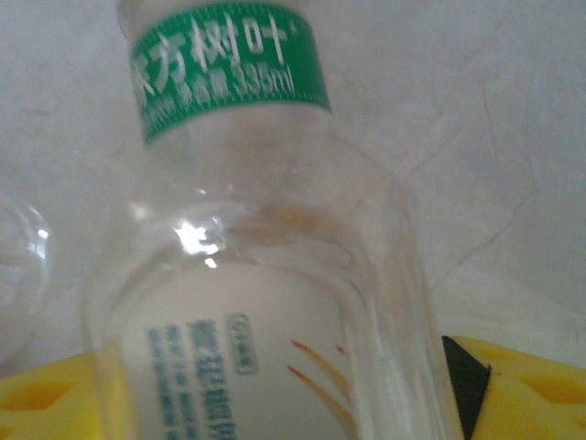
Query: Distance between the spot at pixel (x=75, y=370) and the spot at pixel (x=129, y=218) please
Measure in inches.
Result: 2.1 inches
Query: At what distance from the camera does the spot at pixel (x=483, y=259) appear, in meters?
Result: 0.095 meters
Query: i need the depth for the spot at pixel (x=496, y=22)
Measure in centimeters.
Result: 9.5 centimeters
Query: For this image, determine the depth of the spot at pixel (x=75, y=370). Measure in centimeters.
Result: 7.3 centimeters
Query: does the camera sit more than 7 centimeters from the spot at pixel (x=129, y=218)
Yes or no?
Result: yes
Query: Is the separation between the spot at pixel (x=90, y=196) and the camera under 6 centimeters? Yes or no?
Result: no
